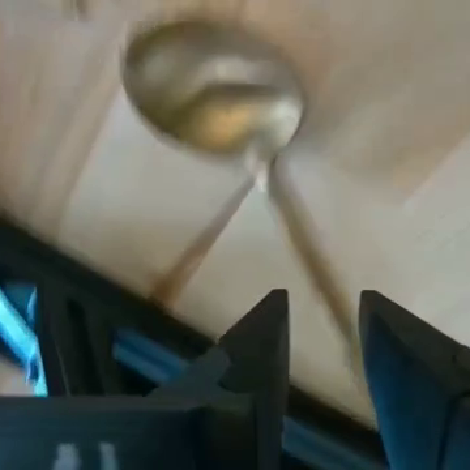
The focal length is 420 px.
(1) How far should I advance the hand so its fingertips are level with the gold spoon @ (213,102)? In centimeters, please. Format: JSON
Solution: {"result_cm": 5.6}
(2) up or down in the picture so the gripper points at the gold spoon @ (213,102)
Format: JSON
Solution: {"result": "up"}
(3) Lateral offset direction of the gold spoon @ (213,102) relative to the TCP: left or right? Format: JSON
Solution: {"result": "left"}
